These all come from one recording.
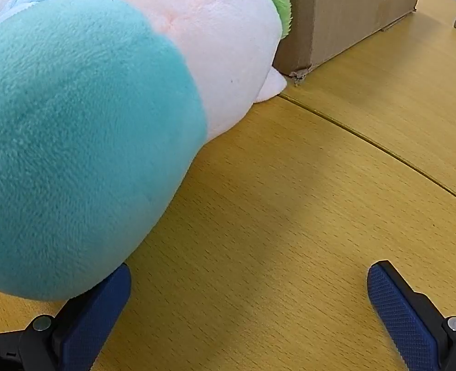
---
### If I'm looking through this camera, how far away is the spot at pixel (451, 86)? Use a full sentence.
The depth of the spot at pixel (451, 86) is 0.192 metres.

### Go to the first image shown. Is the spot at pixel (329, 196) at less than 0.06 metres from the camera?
No

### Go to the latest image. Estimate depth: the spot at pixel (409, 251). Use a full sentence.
The distance between the lens and the spot at pixel (409, 251) is 0.114 metres.

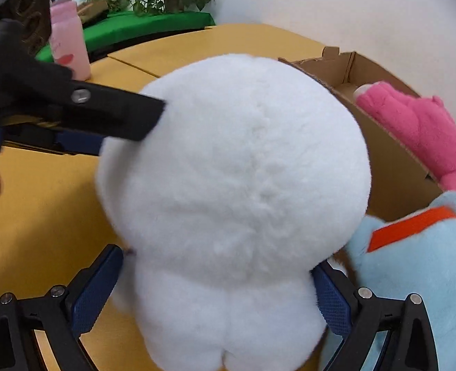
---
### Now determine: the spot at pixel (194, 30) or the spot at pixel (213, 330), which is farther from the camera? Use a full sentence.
Between the spot at pixel (194, 30) and the spot at pixel (213, 330), the greater distance from the camera belongs to the spot at pixel (194, 30).

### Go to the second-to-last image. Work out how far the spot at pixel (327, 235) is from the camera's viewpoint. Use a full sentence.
The distance from the camera to the spot at pixel (327, 235) is 0.124 metres.

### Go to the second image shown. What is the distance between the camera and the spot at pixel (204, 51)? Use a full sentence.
Relative to the camera, the spot at pixel (204, 51) sits at a depth of 0.408 metres.

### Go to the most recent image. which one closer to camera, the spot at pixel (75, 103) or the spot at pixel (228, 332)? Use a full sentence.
Of the spot at pixel (75, 103) and the spot at pixel (228, 332), the lower depth value goes to the spot at pixel (75, 103).

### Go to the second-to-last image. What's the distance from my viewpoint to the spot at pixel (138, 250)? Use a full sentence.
The distance from the camera to the spot at pixel (138, 250) is 0.127 metres.

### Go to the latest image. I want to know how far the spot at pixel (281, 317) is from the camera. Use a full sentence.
The camera is separated from the spot at pixel (281, 317) by 0.083 metres.

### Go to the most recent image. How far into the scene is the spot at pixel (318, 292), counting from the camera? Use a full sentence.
Seen from the camera, the spot at pixel (318, 292) lies at a depth of 0.086 metres.

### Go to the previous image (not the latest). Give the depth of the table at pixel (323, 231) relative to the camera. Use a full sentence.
From where the picture was taken, the table at pixel (323, 231) is about 0.125 metres away.

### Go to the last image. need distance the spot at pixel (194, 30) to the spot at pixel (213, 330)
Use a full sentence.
From the spot at pixel (194, 30) to the spot at pixel (213, 330) it is 1.320 metres.

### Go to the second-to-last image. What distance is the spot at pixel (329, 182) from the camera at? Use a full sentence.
The spot at pixel (329, 182) is at a depth of 0.141 metres.

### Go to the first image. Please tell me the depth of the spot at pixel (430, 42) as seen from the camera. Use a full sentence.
Looking through the camera, the spot at pixel (430, 42) is about 0.248 metres away.

